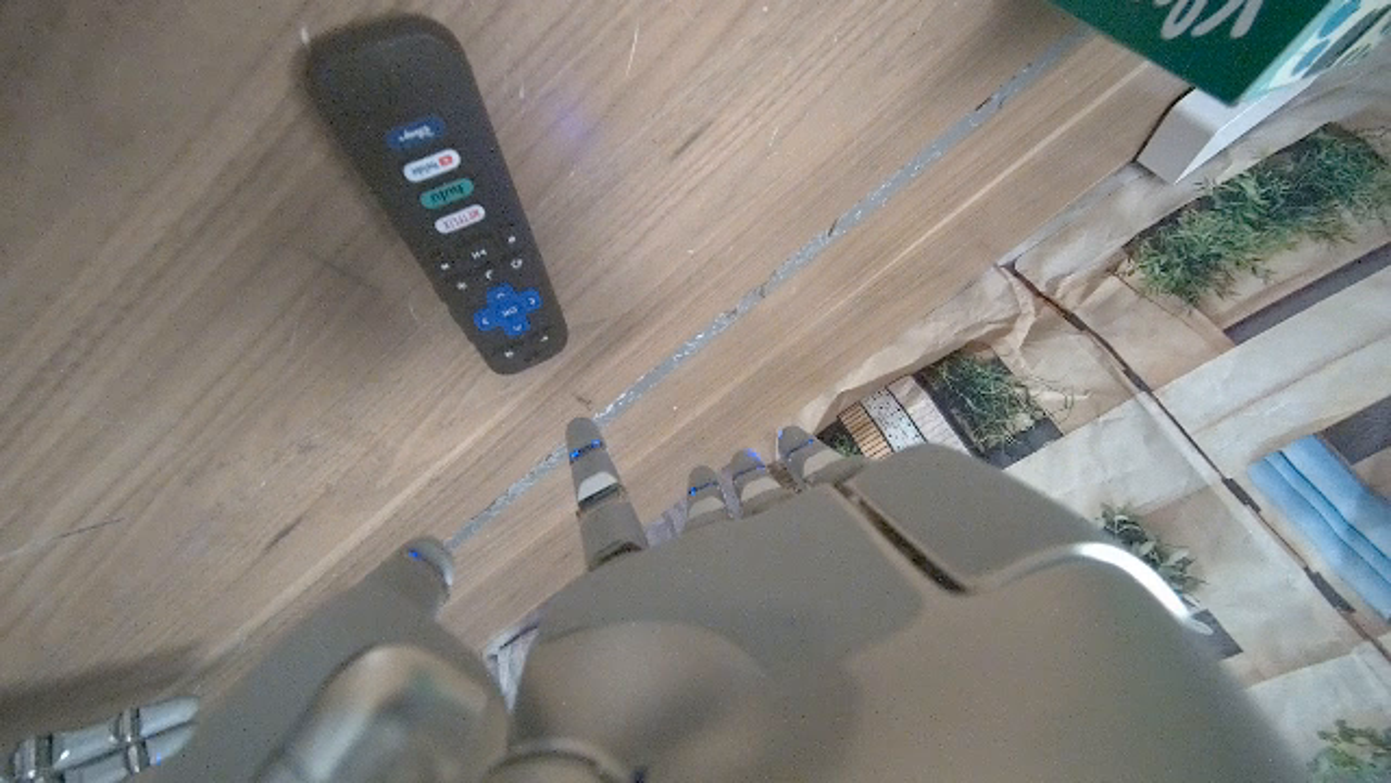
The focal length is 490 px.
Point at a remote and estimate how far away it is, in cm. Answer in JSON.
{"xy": [394, 88], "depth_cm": 13.1}
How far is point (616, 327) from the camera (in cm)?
27.9
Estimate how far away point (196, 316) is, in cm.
16.2
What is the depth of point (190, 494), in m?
0.214
